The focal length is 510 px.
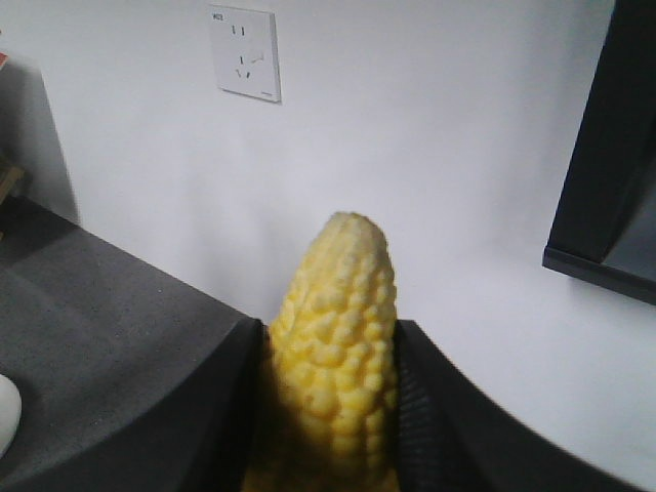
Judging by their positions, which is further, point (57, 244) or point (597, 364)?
point (57, 244)

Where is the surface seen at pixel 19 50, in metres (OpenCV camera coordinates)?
(-0.499, -0.296, 0.822)

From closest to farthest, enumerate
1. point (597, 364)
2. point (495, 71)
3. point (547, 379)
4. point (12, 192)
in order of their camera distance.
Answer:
1. point (495, 71)
2. point (597, 364)
3. point (547, 379)
4. point (12, 192)

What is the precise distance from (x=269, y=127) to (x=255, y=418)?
517mm

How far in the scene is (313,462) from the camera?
0.304ft

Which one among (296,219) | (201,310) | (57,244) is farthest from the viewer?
(57,244)

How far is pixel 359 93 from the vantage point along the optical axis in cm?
47.5

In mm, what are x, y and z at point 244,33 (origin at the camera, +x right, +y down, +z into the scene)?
(-86, -204, 517)

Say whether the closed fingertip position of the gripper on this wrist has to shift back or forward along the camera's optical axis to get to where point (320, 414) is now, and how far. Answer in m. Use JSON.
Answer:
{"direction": "back", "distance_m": 0.031}

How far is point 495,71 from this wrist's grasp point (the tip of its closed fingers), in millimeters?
334

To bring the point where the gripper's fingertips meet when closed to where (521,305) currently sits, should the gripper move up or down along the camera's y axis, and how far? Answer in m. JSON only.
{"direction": "down", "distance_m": 0.038}

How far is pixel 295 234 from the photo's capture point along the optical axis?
0.630 metres

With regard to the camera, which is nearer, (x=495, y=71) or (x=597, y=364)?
(x=495, y=71)

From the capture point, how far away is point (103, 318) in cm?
78.7

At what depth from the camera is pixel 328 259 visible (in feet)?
0.342

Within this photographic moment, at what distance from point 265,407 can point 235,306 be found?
73.4 cm

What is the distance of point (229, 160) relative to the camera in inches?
25.12

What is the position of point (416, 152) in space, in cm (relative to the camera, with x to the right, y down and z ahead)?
(8.1, -7.5, 46.7)

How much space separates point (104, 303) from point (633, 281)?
2.430 feet

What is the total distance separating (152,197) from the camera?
31.07 inches

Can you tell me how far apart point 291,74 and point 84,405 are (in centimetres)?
49.0

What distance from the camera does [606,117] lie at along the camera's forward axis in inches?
11.34

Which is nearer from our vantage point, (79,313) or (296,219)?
(296,219)

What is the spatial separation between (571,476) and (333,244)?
5.9 centimetres

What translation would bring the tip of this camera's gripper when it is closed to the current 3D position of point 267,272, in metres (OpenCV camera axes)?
(-0.086, 0.024, 0.582)

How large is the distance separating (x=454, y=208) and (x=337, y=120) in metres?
0.144

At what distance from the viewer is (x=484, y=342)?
20.78 inches
